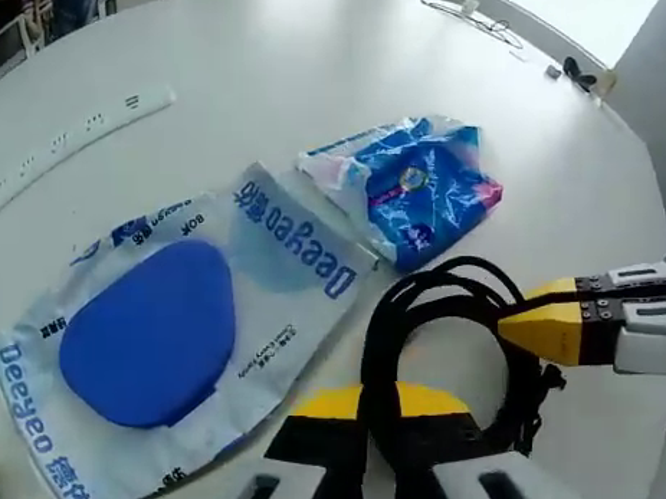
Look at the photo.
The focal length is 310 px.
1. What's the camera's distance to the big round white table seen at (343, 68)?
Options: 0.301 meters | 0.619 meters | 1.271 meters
0.301 meters
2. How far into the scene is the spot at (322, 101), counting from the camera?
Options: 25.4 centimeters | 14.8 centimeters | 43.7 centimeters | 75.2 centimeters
25.4 centimeters
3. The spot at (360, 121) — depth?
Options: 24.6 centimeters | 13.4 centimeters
24.6 centimeters
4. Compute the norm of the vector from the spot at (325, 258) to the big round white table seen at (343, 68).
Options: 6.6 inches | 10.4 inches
10.4 inches
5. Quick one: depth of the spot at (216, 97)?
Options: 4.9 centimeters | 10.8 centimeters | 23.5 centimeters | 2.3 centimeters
23.5 centimeters
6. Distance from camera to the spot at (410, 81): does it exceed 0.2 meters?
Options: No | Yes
Yes
